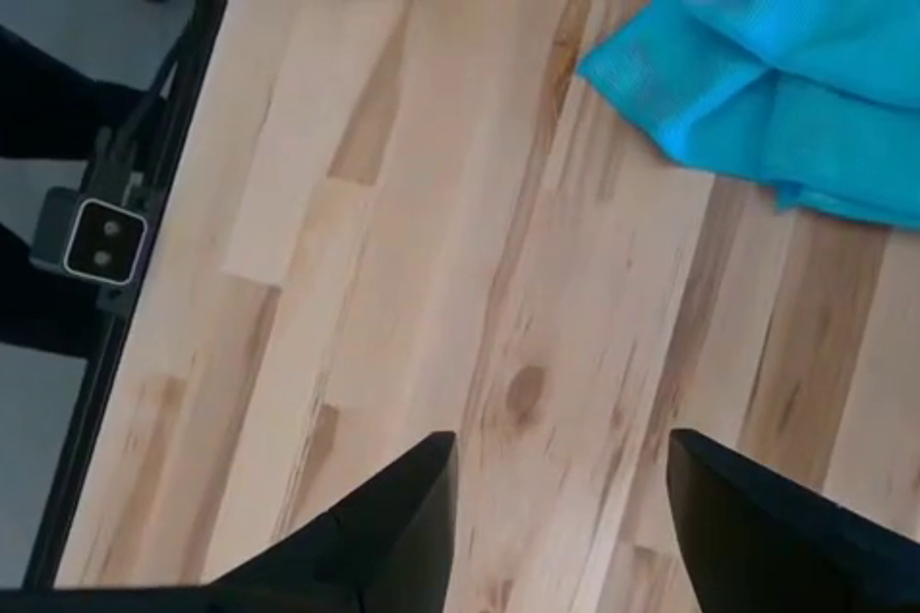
Measure the sideways offset of the teal cloth located at (913, 109) from the jaws. (Unit: cm) Reply in plain English.
Roughly 17.8 centimeters right.
Robot, how far forward along the gripper's axis is the teal cloth located at (913, 109) from your fingertips? (Unit: cm) Reply in plain English.
21.7 centimeters along the approach axis.
vertical gripper-frame offset to the teal cloth located at (913, 109)? (Unit: cm) Reply in plain English.
Estimate: 5.8 centimeters up.
